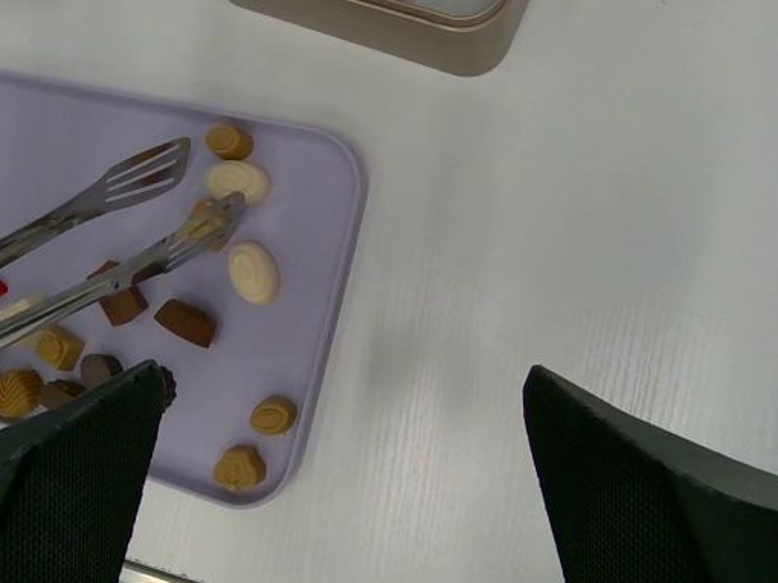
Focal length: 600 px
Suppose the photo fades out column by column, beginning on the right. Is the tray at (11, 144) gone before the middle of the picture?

no

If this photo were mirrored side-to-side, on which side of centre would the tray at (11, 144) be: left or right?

right

